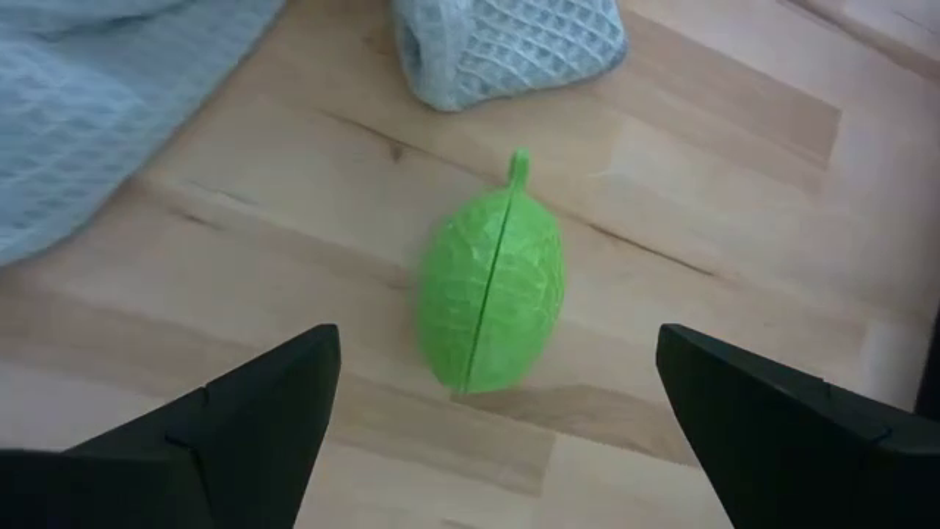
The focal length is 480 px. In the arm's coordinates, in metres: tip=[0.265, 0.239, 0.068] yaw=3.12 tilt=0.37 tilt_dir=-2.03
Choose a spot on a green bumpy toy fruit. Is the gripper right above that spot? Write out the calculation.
Green bumpy toy fruit: at (491, 294)
Where the gripper would land: (485, 322)
Offset right in the picture ~ 0.002 m
Offset up in the picture ~ 0.008 m
Picture right, in the arm's axes = (cos(yaw), sin(yaw)) = (cos(3.12), sin(3.12)) = (-1.000, 0.022)
Picture up, in the arm's axes = (-sin(yaw), cos(yaw)) = (-0.022, -1.000)
Move = offset right * picture right + offset up * picture up = 0.002 * (-1.000, 0.022) + 0.008 * (-0.022, -1.000) = (-0.002, -0.008) m
Goal = tip + move = (0.265, 0.239) + (-0.002, -0.008) = (0.263, 0.231) m
Length of the move = sqrt((-0.002)**2 + (-0.008)**2) = 0.008 m
Lined up (within 0.02 m)? 0.008 < 0.02, so yes
